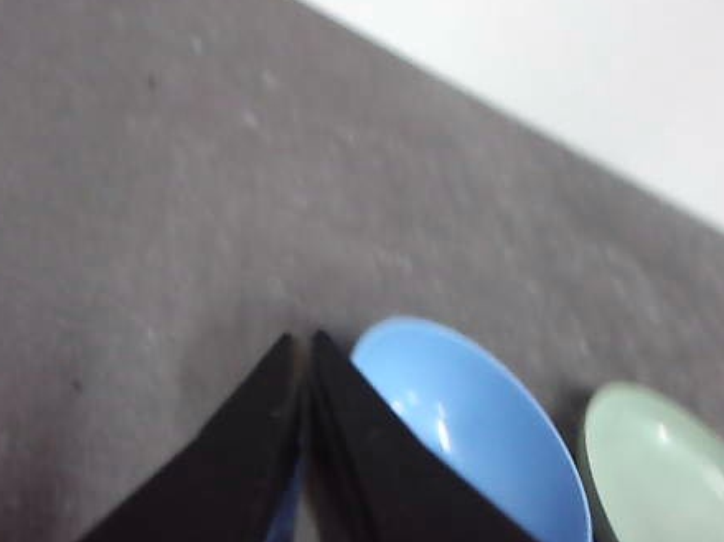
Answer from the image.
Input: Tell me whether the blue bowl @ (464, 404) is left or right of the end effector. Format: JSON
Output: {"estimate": "right"}
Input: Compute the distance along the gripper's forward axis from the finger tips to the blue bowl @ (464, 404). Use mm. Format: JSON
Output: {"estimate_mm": 221}
